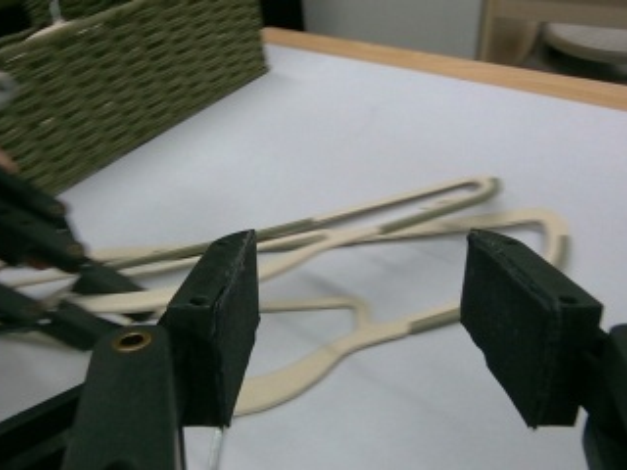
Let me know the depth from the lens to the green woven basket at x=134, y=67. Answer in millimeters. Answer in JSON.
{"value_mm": 395}
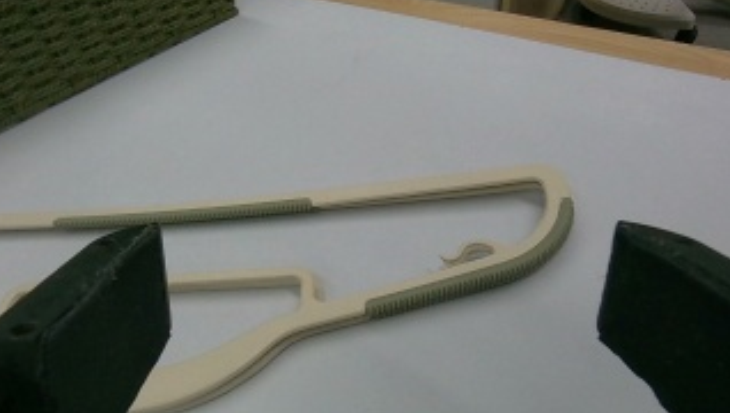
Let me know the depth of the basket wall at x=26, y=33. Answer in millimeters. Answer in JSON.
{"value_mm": 353}
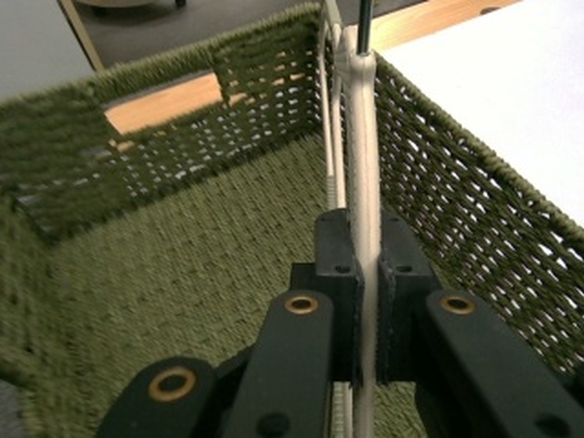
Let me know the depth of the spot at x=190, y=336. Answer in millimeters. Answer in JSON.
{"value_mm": 274}
